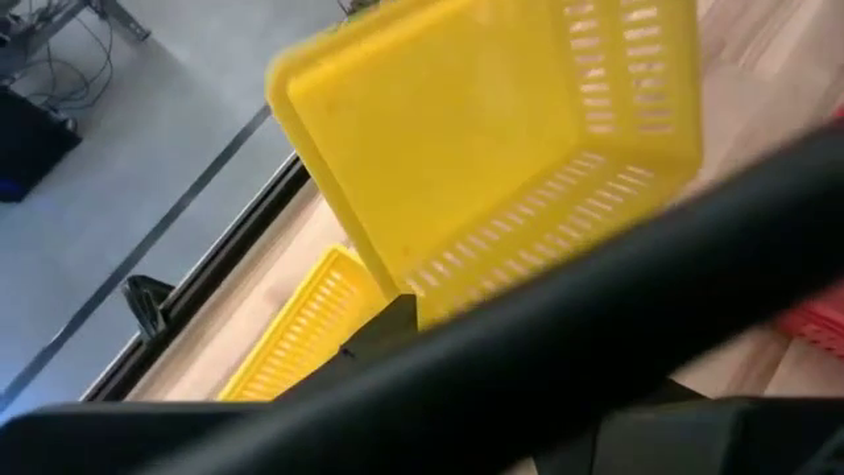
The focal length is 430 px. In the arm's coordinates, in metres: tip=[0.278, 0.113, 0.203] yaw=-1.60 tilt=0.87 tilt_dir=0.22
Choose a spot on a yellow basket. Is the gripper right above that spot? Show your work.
Yellow basket: pixel (335, 302)
Where the gripper would land: (531, 410)
Gap right in the picture ≈ -0.141 m
Gap up in the picture ≈ 0.083 m
Picture right, in the arm's axes = (cos(yaw), sin(yaw)) = (cos(-1.60), sin(-1.60)) = (-0.029, -1.000)
Picture up, in the arm's axes = (-sin(yaw), cos(yaw)) = (1.000, -0.029)
Move = gap right * picture right + gap up * picture up = -0.141 * (-0.029, -1.000) + 0.083 * (1.000, -0.029) = (0.087, 0.139) m
Goal = tip + move = (0.278, 0.113) + (0.087, 0.139) = (0.365, 0.252) m
Length of the move = sqrt(0.087^2 + 0.139^2) = 0.164 m
Lined up (within 0.02 m)? 0.164 >= 0.02, so no
